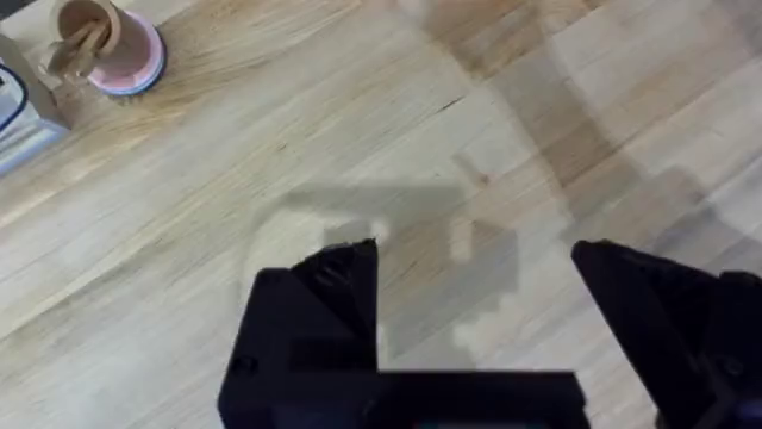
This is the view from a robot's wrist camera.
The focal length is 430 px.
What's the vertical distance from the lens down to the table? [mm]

Around 436 mm.

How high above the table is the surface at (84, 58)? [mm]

Around 88 mm.

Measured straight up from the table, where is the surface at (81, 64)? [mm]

Around 91 mm.

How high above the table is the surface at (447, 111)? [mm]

Around 0 mm.

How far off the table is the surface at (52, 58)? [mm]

Around 104 mm.

